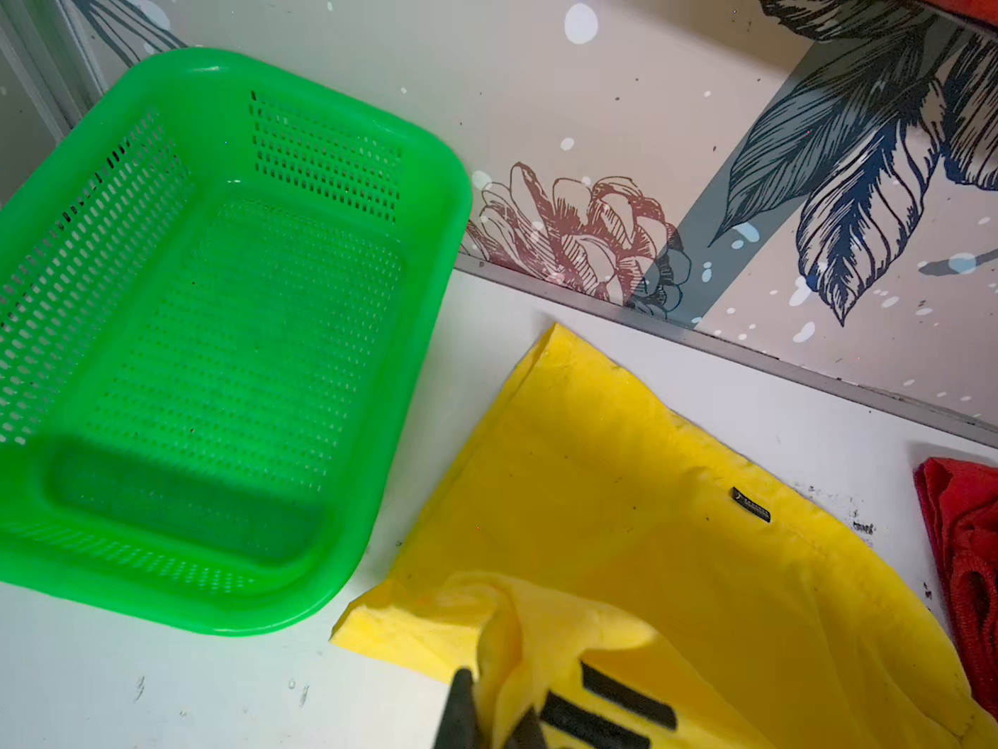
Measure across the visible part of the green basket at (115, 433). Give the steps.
Physical size: about 38.0 cm
Opposite edges: (64, 597), (231, 53)
Size in pixels = sqrt((231 - 64)^2 + (597 - 53)^2) = 569 px
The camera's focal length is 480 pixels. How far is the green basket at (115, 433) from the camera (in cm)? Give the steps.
Distance from the camera = focal length * physical size / size in pixels = 480 * 38.0 / 569 = 32.1 cm
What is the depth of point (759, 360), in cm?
55.7
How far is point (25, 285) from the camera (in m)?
0.300
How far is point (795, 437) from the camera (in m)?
0.507
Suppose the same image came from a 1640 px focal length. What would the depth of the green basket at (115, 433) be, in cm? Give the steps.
Distance from the camera = focal length * physical size / size in pixels = 1640 * 38.0 / 569 = 109.5 cm
